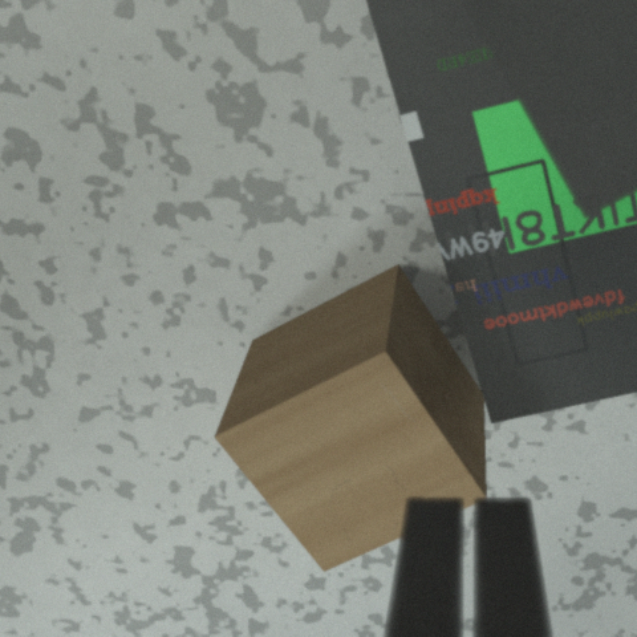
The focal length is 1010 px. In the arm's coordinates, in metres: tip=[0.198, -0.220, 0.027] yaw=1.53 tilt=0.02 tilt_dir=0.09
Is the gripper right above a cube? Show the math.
Cube: pixel (356, 418)
Going straight down, the gripper lands at: (468, 232)
Offset right in the image ≈ -0.020 m
Offset up in the image ≈ -0.030 m
Image right, in the arm's axes = (cos(yaw), sin(yaw)) = (cos(1.53), sin(1.53)) = (0.041, 0.999)
Image up, in the arm's axes = (-sin(yaw), cos(yaw)) = (-0.999, 0.041)
Move = offset right * image right + offset up * image up = -0.020 * (0.041, 0.999) + (-0.030) * (-0.999, 0.041) = (0.029, -0.021) m
Target = tip + move = (0.198, -0.220) + (0.029, -0.021) = (0.227, -0.241) m
Distance to move = sqrt(0.029^2 + (-0.021)^2) = 0.036 m
Lined up (within 0.02 m)? 0.036 >= 0.02, so no
